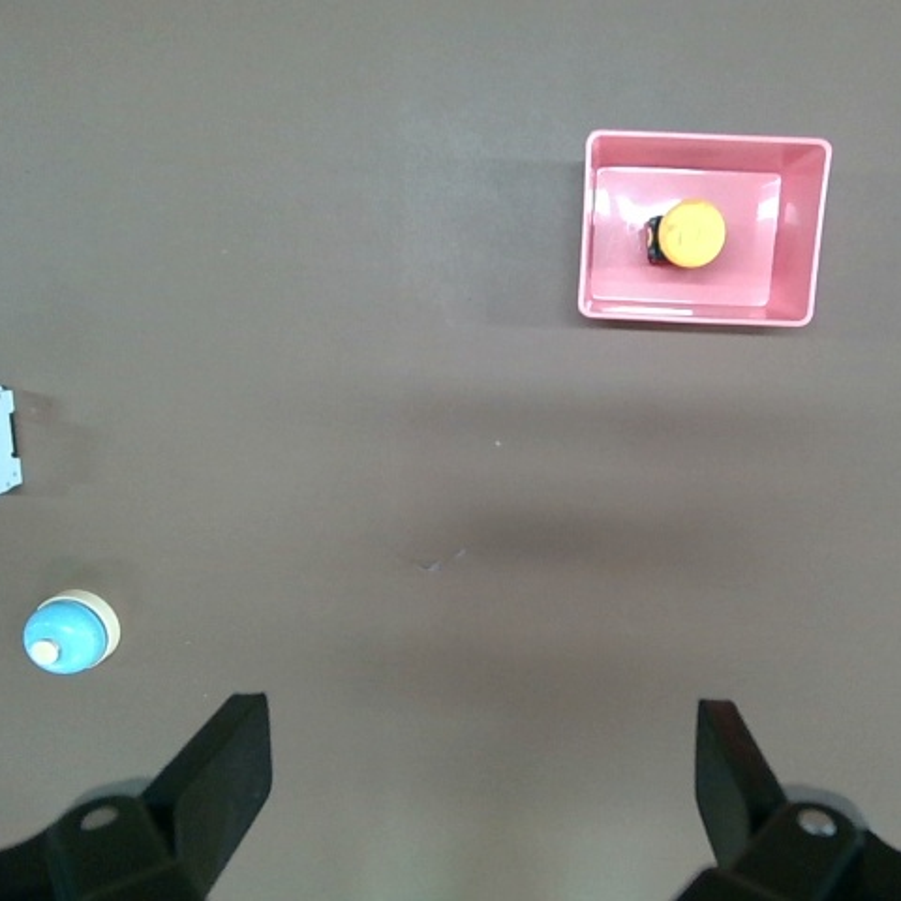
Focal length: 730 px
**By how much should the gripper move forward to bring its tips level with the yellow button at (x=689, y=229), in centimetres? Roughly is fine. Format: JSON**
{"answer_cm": 28}

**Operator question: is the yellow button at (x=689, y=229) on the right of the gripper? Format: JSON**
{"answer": true}

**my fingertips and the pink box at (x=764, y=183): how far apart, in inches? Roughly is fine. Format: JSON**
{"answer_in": 17}

